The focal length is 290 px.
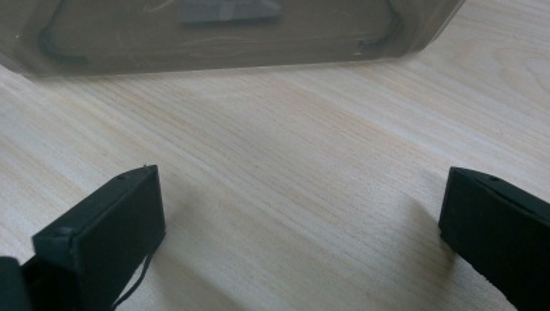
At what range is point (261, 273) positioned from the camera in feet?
0.301

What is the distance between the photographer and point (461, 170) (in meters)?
0.079

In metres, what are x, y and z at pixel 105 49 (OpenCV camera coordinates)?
(-0.080, -0.050, 0.136)

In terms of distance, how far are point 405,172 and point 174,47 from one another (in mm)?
115

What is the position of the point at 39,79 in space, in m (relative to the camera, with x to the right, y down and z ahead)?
(-0.106, -0.034, 0.129)

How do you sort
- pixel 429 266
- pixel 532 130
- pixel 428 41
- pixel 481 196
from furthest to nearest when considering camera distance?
1. pixel 428 41
2. pixel 532 130
3. pixel 429 266
4. pixel 481 196

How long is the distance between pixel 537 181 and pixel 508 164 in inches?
0.42

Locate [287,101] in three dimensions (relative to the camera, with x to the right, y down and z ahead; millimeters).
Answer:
(5, -23, 123)

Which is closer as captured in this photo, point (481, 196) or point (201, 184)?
point (481, 196)

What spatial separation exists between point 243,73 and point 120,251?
90mm

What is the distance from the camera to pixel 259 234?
0.319 ft

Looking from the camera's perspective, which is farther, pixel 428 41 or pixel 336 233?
pixel 428 41

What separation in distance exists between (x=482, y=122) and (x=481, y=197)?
0.203 feet

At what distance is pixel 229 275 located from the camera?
0.092 m

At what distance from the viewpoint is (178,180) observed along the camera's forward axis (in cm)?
10.7

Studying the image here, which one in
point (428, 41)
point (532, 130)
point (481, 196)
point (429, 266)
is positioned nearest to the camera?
point (481, 196)

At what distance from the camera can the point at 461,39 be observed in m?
0.139

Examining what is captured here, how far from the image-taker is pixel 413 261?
0.093 meters

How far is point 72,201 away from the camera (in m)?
0.103

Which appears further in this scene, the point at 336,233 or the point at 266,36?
the point at 266,36

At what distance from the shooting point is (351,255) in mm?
94

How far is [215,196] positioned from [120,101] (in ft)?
0.203
